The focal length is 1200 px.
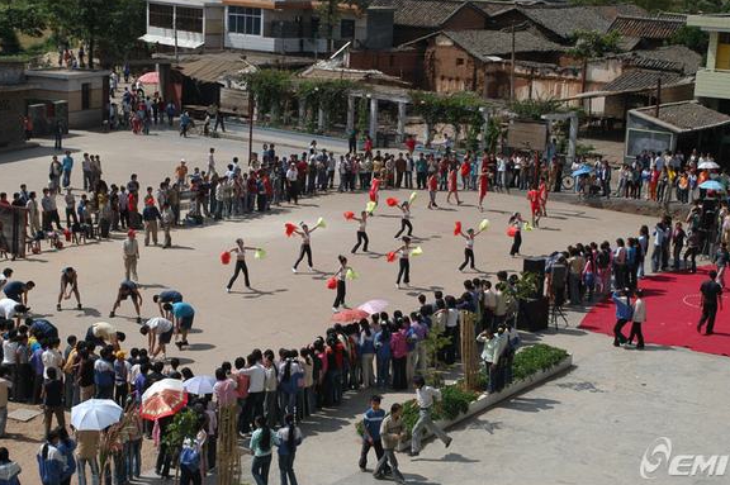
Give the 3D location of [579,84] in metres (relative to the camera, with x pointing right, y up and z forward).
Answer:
(9.41, 6.94, 52.41)

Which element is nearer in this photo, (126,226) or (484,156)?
(126,226)

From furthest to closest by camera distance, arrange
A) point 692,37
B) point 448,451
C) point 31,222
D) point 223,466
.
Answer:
point 692,37
point 31,222
point 448,451
point 223,466

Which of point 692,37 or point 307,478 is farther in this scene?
point 692,37

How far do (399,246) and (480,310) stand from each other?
293 inches

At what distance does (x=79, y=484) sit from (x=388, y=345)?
6060 millimetres

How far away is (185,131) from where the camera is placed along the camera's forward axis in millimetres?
46792

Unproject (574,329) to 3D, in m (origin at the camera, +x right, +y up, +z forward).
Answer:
(4.20, -1.75, 23.95)

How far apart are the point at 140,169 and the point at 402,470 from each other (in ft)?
80.6

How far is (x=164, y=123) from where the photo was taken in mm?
49981

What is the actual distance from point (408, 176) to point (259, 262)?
11059mm

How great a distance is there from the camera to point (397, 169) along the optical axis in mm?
37402

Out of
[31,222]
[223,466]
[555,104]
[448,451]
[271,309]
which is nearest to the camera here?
[223,466]

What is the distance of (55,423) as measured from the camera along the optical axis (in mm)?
17841

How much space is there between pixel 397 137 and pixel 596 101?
1004cm

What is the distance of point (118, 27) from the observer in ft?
185

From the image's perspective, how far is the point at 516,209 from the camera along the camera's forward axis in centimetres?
3508

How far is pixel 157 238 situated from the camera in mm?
29605

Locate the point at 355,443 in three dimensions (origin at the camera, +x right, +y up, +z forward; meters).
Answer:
(-0.14, -2.96, 17.61)

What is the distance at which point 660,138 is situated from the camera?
1570 inches

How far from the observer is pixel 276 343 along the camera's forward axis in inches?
867

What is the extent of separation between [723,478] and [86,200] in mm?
17949

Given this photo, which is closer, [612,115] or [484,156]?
[484,156]
